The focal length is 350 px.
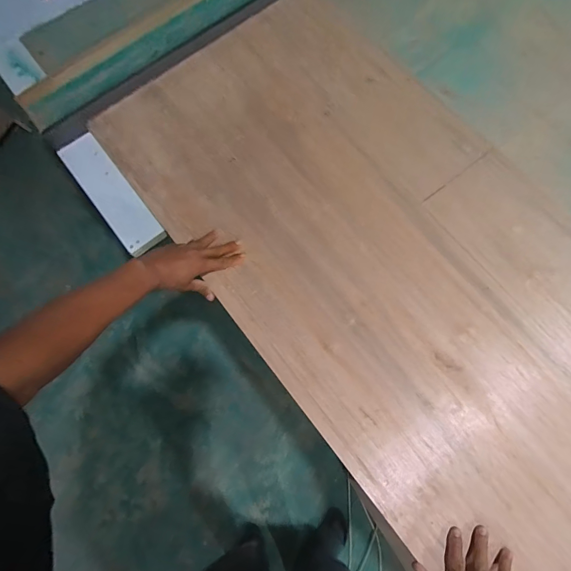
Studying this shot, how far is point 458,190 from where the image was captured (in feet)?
2.124

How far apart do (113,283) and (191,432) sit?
3.467ft

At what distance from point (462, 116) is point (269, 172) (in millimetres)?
400

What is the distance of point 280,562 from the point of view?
1151 millimetres

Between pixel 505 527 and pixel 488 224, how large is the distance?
505 millimetres

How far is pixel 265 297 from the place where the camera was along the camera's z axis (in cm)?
63.7

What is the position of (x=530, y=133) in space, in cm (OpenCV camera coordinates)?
(49.2, -30.0, 68.2)

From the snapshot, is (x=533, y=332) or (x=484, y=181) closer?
(x=533, y=332)

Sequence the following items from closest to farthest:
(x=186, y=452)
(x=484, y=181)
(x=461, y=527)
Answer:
(x=461, y=527) → (x=484, y=181) → (x=186, y=452)

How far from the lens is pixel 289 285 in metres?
0.643

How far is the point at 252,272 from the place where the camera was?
2.161ft

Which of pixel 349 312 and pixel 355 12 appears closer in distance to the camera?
pixel 349 312

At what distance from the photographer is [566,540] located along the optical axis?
1.375ft

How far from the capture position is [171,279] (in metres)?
0.585

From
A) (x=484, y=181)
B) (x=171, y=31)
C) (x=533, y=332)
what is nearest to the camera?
(x=533, y=332)

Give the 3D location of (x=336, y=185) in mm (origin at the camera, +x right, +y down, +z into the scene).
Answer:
(103, -188, 695)

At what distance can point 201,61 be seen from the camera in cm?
84.2

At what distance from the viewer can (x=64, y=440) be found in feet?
4.581

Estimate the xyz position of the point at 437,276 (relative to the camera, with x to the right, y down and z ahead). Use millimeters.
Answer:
(274, -13, 599)

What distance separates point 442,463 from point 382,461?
0.307 feet

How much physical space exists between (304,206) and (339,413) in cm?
39.4

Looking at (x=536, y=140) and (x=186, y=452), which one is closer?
(x=536, y=140)

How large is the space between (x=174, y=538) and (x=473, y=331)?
1.284m
